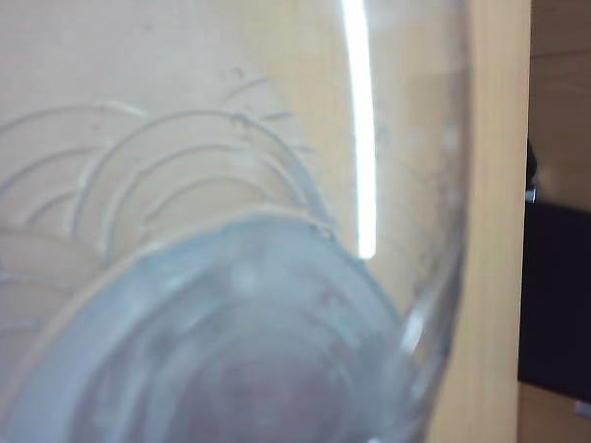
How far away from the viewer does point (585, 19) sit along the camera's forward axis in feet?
3.394

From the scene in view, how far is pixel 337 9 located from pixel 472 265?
388 millimetres

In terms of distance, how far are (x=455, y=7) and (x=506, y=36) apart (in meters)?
0.176

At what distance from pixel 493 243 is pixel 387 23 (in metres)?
0.398

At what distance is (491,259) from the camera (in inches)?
24.51

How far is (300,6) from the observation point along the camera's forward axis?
0.254m

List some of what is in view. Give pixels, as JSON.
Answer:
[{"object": "clear bottle wall", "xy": [230, 281]}]

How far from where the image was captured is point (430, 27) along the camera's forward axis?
38.8 cm

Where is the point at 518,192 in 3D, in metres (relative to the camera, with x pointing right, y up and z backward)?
(0.348, 0.046, -0.700)

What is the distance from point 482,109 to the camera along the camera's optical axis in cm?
51.9

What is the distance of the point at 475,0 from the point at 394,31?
0.602 ft

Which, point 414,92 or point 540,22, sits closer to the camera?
point 414,92

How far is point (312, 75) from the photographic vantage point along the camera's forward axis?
27.3 cm

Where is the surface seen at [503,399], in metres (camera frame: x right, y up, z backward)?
(0.358, -0.307, -0.777)

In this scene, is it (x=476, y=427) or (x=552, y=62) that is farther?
(x=552, y=62)

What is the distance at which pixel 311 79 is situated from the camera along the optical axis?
0.273 metres

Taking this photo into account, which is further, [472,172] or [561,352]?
[561,352]

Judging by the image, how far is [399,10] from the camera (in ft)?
1.126
